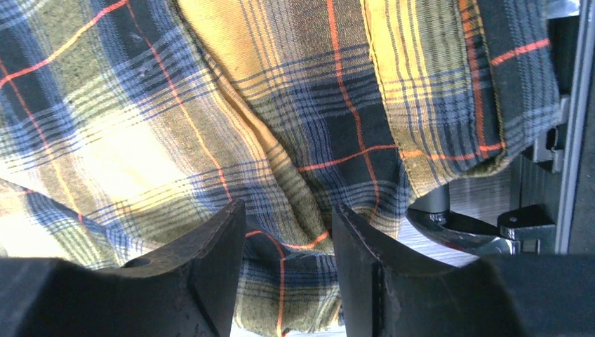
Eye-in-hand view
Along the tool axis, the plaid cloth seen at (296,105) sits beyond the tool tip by 2.5 cm.
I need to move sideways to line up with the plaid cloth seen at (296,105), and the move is 0.4 cm right.
